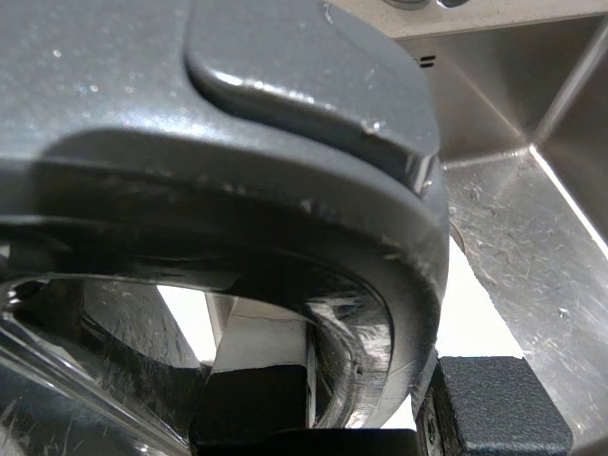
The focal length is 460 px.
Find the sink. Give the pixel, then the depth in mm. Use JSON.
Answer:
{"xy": [599, 188], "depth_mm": 553}

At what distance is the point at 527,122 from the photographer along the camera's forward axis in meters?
0.592

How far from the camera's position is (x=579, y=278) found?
0.533 metres

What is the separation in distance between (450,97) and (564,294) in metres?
0.265

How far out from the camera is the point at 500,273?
53.3 centimetres

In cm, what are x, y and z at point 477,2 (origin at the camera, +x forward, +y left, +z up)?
(45.4, -17.5, 22.7)

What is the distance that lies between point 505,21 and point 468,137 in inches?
6.24

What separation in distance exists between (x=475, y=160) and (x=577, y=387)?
30.7cm

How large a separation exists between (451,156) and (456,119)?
7.1 centimetres

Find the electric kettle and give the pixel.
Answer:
(144, 154)

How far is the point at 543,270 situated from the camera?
21.16 inches

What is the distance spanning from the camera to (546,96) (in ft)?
1.838

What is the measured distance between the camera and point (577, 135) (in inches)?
22.31

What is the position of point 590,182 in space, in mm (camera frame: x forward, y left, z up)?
(562, -362, 57)

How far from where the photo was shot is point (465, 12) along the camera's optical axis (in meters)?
0.449

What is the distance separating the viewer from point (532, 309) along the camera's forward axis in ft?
1.672
